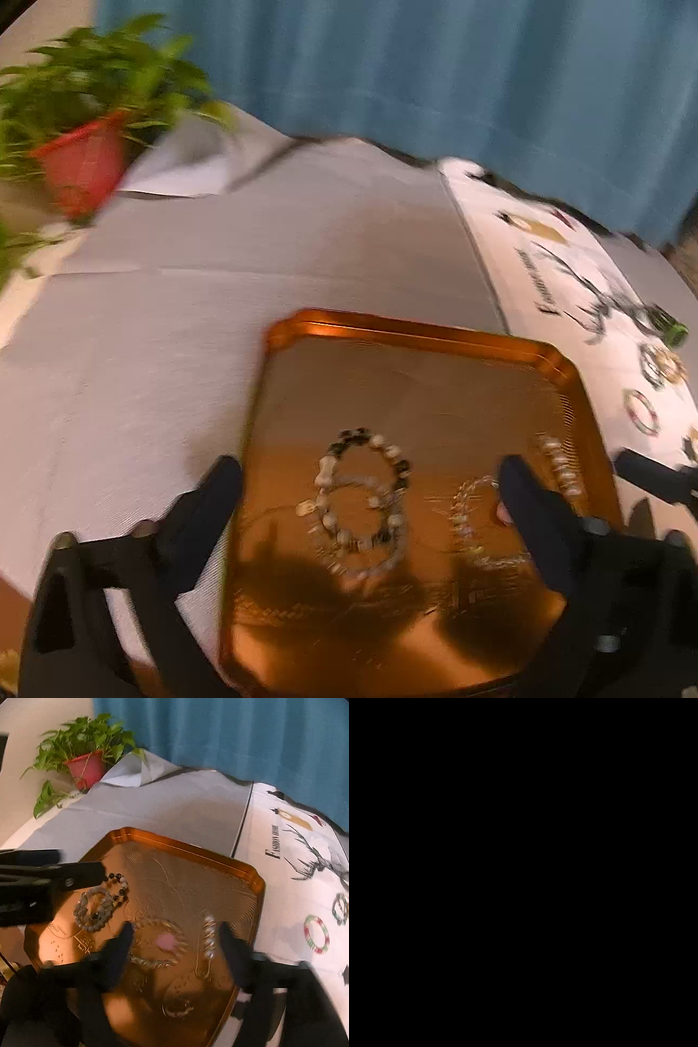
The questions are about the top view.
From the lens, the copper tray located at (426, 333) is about 24.8 cm away.
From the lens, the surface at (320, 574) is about 14.4 cm away.
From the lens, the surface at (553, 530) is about 6.4 cm away.
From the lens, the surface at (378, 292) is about 28.7 cm away.
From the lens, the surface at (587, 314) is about 31.6 cm away.
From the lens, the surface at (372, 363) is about 23.6 cm away.
